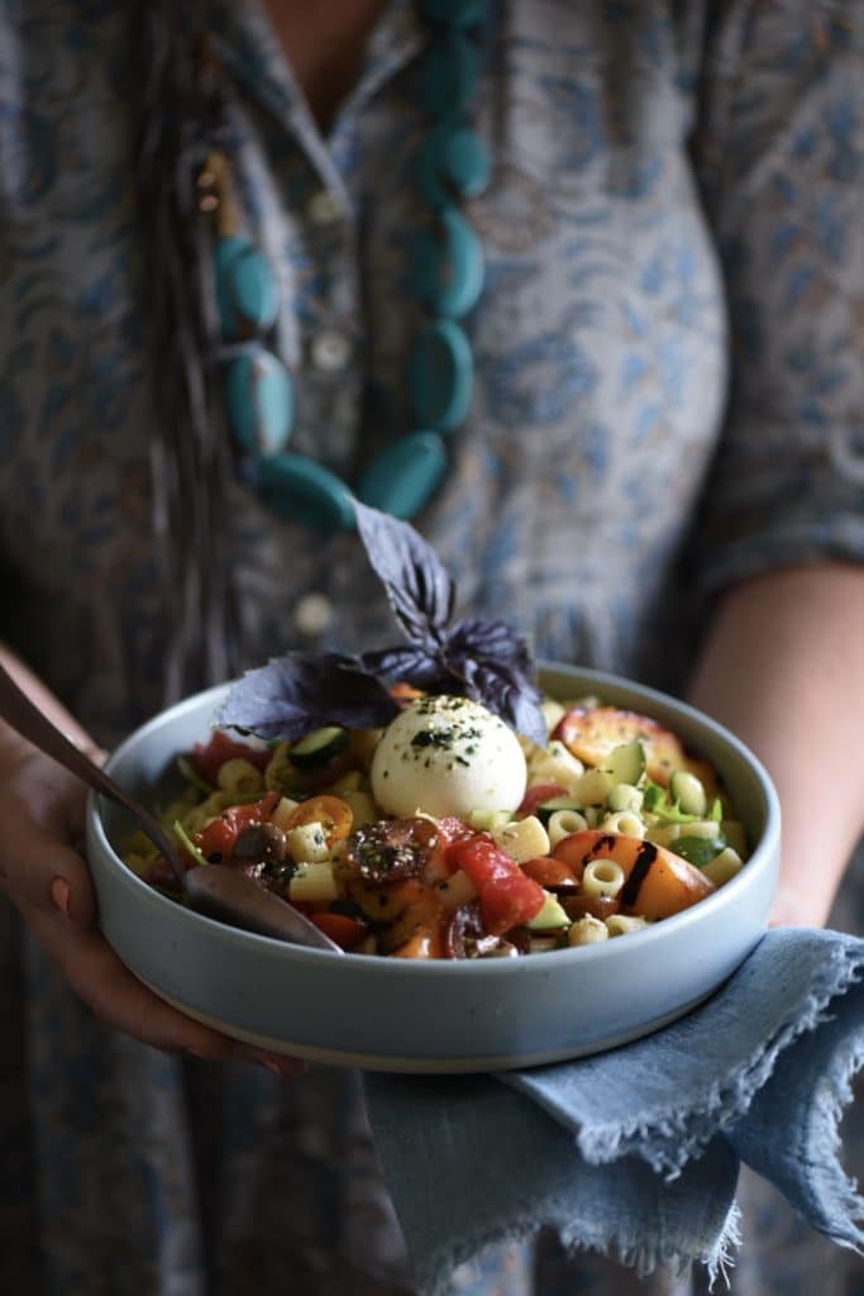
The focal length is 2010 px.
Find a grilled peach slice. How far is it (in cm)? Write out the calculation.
Location: (640, 871)
Endpoints: (562, 839), (703, 899)
Size in the image = √((703 - 562)² + (899 - 839)²) = 153 px
Real size ≈ 5.4 cm
Distance from the camera = focal length · real size / size in the image = 2010 · 5.4 / 153 = 70.9 cm
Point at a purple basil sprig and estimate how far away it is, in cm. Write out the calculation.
Location: (414, 662)
Endpoints: (222, 706), (506, 627)
Size in the image = √((506 - 222)² + (706 - 627)²) = 295 px
Real size ≈ 11.4 cm
Distance from the camera = focal length · real size / size in the image = 2010 · 11.4 / 295 = 77.7 cm
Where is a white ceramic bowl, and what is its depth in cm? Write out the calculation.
Location: (439, 992)
Endpoints: (113, 947), (760, 930)
Size in the image = √((760 - 113)² + (947 - 930)²) = 647 px
Real size ≈ 21.7 cm
Distance from the camera = focal length · real size / size in the image = 2010 · 21.7 / 647 = 67.4 cm
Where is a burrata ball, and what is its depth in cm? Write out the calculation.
Location: (447, 761)
Endpoints: (373, 760), (524, 762)
Size in the image = √((524 - 373)² + (762 - 760)²) = 151 px
Real size ≈ 5.5 cm
Distance from the camera = focal length · real size / size in the image = 2010 · 5.5 / 151 = 73.2 cm
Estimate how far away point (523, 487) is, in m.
0.99
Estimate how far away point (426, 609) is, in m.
0.80
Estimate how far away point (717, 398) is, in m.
1.03
